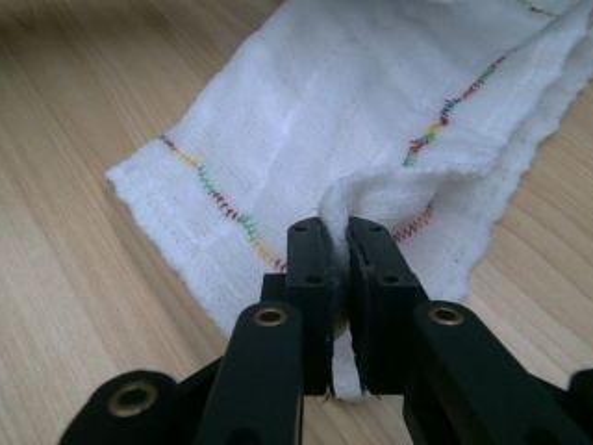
Prompt: Distance of the surface at (43, 88) from camera < 0.36 m?
Response: yes

Prompt: the surface at (238, 84) further than 0.1 m from cam
Response: yes

Prompt: Measure how far the surface at (43, 88) and the surface at (95, 338) are from each other. [m] No need to be exact.
Response: 0.12 m

